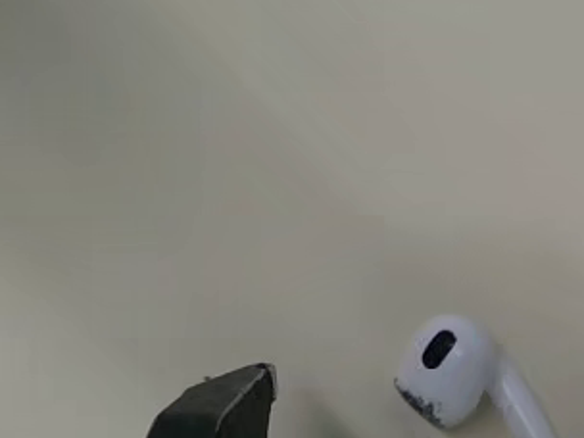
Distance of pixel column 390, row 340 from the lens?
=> about 11.6 centimeters
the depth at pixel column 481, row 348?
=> about 11.1 centimeters
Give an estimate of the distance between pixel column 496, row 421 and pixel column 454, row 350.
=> about 1.3 centimeters
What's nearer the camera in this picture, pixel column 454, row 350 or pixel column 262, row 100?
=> pixel column 454, row 350
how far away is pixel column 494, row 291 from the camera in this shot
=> about 11.8 centimeters
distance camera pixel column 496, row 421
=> about 10.9 centimeters
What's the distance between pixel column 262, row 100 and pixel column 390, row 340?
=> about 5.3 centimeters
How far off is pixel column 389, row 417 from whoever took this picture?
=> about 11.0 centimeters
